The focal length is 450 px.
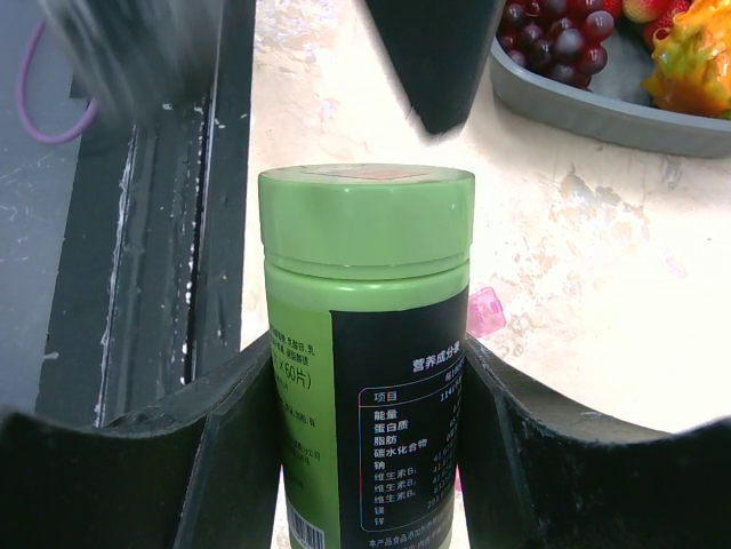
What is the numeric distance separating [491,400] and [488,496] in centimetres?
2.2

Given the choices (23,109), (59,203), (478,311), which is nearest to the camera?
(478,311)

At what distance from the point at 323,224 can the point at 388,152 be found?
12.15 inches

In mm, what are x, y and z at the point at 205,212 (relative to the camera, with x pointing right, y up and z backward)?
(-141, 58, -374)

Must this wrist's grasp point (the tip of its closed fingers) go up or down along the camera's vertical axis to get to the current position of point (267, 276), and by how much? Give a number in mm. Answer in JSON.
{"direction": "up", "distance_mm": 19}

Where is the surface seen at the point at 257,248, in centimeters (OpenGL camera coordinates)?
(-9.4, 2.6, -36.1)

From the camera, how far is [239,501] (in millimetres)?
87

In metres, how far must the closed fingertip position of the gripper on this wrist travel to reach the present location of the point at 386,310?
0.063

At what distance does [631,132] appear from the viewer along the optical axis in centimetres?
32.8

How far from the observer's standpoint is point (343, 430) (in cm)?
9.7

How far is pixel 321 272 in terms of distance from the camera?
8.7 cm

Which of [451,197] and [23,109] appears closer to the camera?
[451,197]

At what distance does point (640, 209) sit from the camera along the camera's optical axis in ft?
1.136

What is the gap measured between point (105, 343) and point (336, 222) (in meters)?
0.330

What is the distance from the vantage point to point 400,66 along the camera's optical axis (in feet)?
0.378

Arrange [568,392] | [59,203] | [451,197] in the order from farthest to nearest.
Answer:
[59,203] → [568,392] → [451,197]

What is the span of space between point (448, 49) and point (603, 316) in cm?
27.6

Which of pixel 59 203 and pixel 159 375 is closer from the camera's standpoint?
pixel 159 375

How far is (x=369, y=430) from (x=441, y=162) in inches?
12.11

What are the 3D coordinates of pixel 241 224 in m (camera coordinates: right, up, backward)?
(-0.109, 0.046, -0.368)

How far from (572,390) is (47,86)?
521mm

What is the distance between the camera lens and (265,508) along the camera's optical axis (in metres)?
0.108

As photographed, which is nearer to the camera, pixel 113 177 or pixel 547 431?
pixel 547 431

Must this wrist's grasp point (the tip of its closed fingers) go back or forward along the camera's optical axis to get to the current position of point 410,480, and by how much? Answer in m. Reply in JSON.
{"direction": "back", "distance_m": 0.047}

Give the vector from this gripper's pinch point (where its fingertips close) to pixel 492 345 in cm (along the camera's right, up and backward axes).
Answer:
(8.7, -2.9, -17.7)

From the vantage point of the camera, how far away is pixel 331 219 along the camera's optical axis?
8.3cm

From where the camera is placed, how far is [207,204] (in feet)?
1.233
